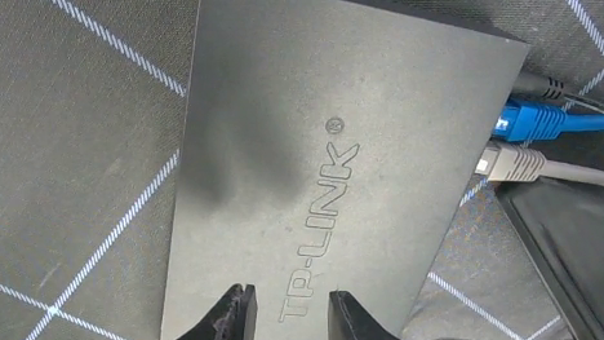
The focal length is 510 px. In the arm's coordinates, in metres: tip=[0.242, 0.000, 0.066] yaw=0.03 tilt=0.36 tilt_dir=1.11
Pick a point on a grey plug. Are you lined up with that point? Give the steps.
Grey plug: pixel (513, 164)
Where the gripper would land: (273, 241)
Error right in the picture ≈ 0.090 m
Error up in the picture ≈ 0.019 m
Picture right, in the arm's axes = (cos(yaw), sin(yaw)) = (cos(0.03), sin(0.03)) = (1.000, 0.030)
Picture up, in the arm's axes = (-sin(yaw), cos(yaw)) = (-0.030, 1.000)
Move = error right × picture right + error up × picture up = 0.090 × (1.000, 0.030) + 0.019 × (-0.030, 1.000) = (0.089, 0.022) m
New position = tip + move = (0.242, 0.000) + (0.089, 0.022) = (0.331, 0.022) m
Distance to move = √(0.089² + 0.022²) = 0.092 m
Lined up (within 0.02 m)? 0.092 ≥ 0.02, so no
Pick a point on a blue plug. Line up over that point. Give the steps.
Blue plug: pixel (527, 123)
Where the gripper would land: (273, 241)
Error right in the picture ≈ 0.091 m
Error up in the picture ≈ 0.035 m
Picture right, in the arm's axes = (cos(yaw), sin(yaw)) = (cos(0.03), sin(0.03)) = (1.000, 0.030)
Picture up, in the arm's axes = (-sin(yaw), cos(yaw)) = (-0.030, 1.000)
Move = error right × picture right + error up × picture up = 0.091 × (1.000, 0.030) + 0.035 × (-0.030, 1.000) = (0.090, 0.038) m
New position = tip + move = (0.242, 0.000) + (0.090, 0.038) = (0.332, 0.038) m
Distance to move = √(0.090² + 0.038²) = 0.098 m
Lined up already (within 0.02 m)? 0.098 ≥ 0.02, so no
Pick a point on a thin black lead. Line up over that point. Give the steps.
Thin black lead: pixel (558, 91)
Where the gripper would land: (273, 241)
Error right in the picture ≈ 0.100 m
Error up in the picture ≈ 0.046 m
Picture right, in the arm's axes = (cos(yaw), sin(yaw)) = (cos(0.03), sin(0.03)) = (1.000, 0.030)
Picture up, in the arm's axes = (-sin(yaw), cos(yaw)) = (-0.030, 1.000)
Move = error right × picture right + error up × picture up = 0.100 × (1.000, 0.030) + 0.046 × (-0.030, 1.000) = (0.099, 0.049) m
New position = tip + move = (0.242, 0.000) + (0.099, 0.049) = (0.341, 0.049) m
Distance to move = √(0.099² + 0.049²) = 0.110 m
Lined up already (within 0.02 m)? 0.110 ≥ 0.02, so no
